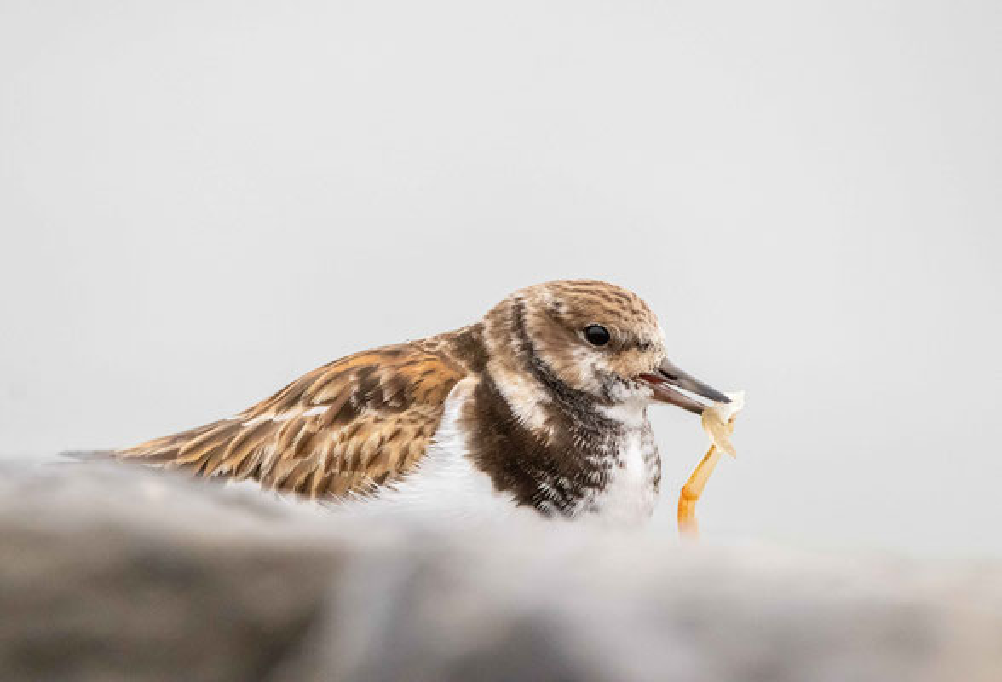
Question: The bird is how far from the camera? Roughly is fine. Use a full sentence.
Answer: Measured from the camera, the bird is 45 centimetres away.

Question: How do the crab leg near [699, 483] and the point at [696, 572] compare, which is closer to the camera? Use a full sentence.
Answer: Between the crab leg near [699, 483] and the point at [696, 572], the one that comes first in depth is the point at [696, 572].

Question: What's the depth to the point at [403, 497]? Roughly is fine. Use a full sentence.
Answer: In this image, the depth of the point at [403, 497] is roughly 44 centimetres.

